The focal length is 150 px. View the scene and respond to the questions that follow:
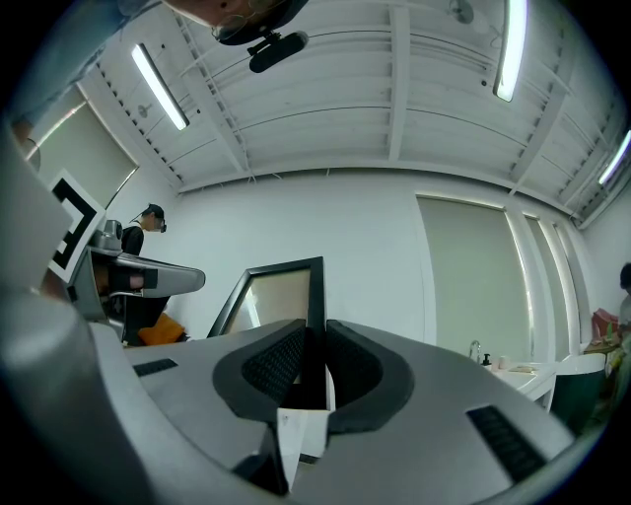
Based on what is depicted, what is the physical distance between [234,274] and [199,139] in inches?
79.36

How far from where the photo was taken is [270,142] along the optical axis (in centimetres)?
156.0

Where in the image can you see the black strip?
(315, 291)

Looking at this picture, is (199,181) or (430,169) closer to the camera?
(430,169)

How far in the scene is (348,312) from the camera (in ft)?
3.136

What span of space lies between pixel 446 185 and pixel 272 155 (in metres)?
2.162

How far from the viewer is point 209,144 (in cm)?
158.4

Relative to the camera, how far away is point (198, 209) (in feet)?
6.422

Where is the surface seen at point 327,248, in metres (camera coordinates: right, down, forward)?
(0.086, 0.014, 1.219)

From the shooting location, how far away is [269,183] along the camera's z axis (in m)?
1.829

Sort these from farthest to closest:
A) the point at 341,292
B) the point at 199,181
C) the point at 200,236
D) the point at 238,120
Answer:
the point at 199,181 > the point at 200,236 > the point at 238,120 > the point at 341,292

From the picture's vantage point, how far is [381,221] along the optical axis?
4.093 feet

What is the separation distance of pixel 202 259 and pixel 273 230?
921 millimetres

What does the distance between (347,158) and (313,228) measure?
35.78 inches

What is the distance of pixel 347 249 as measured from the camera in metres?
1.181

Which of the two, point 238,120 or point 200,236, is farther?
point 200,236

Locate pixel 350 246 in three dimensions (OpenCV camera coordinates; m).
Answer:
(0.269, -0.003, 1.189)

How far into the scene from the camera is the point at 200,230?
5.559 feet
